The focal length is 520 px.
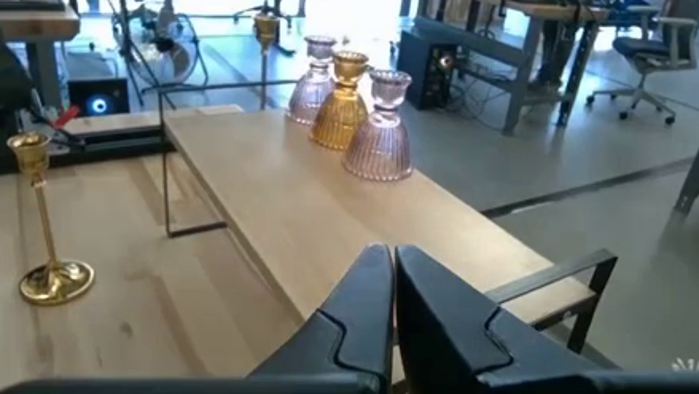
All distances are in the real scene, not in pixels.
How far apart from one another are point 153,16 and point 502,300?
3.724 metres

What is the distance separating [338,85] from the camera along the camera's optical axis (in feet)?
1.743

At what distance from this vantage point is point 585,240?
7.836 feet

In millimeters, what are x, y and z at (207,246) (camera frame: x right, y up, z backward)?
(-165, -57, -606)

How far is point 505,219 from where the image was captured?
97.47 inches

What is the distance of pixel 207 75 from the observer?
3702 millimetres

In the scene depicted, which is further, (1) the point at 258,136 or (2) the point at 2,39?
(2) the point at 2,39

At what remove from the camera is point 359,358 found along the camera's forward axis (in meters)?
0.062

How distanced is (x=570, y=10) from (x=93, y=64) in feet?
9.211

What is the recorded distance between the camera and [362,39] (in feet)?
15.378

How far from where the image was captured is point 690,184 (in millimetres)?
2695

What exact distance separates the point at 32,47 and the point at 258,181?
5.085 ft

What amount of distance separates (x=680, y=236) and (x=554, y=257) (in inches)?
29.95

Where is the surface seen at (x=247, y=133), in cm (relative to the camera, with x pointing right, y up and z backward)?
(-10.8, 6.8, -54.8)

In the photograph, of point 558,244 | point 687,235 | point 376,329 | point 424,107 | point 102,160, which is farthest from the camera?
point 424,107

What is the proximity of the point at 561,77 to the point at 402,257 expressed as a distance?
3.982 m

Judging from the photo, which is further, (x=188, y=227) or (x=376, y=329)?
(x=188, y=227)

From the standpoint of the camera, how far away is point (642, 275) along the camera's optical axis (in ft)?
7.115

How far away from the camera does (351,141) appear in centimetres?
50.0

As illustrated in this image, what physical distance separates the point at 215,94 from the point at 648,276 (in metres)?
2.799

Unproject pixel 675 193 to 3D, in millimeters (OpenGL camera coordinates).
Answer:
(1856, 19, -2909)

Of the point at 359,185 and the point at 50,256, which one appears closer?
the point at 359,185

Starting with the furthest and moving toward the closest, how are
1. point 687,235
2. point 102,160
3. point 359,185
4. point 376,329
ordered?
point 687,235
point 102,160
point 359,185
point 376,329
